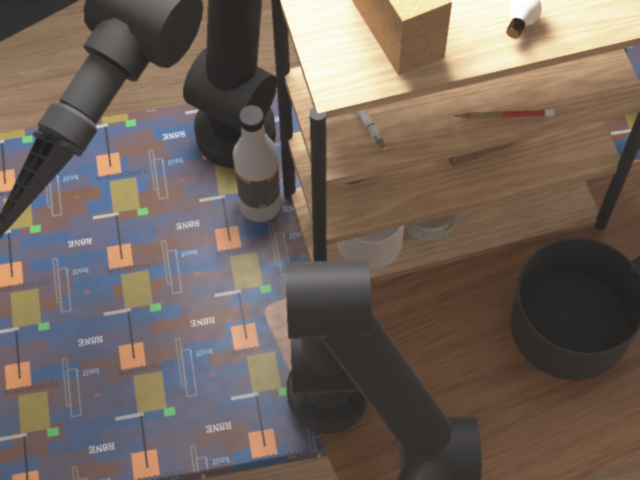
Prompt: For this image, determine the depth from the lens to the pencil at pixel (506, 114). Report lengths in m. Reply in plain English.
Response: The depth of the pencil at pixel (506, 114) is 1.48m.

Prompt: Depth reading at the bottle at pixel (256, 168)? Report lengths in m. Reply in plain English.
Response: The camera is separated from the bottle at pixel (256, 168) by 1.65m.

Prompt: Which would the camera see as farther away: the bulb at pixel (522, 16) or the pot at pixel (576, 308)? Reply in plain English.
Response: Of the bulb at pixel (522, 16) and the pot at pixel (576, 308), the one farther from the camera is the pot.

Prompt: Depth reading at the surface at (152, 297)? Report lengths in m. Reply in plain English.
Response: From the look of it, the surface at (152, 297) is 1.72m from the camera.

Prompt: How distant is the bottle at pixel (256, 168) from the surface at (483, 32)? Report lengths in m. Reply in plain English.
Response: The surface at (483, 32) and the bottle at pixel (256, 168) sit about 0.41m from each other.

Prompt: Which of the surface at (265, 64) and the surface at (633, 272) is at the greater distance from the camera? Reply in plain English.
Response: Between the surface at (265, 64) and the surface at (633, 272), the more distant from the lens is the surface at (265, 64).

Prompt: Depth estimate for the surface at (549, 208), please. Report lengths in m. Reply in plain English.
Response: In camera coordinates, the surface at (549, 208) has a depth of 1.76m.

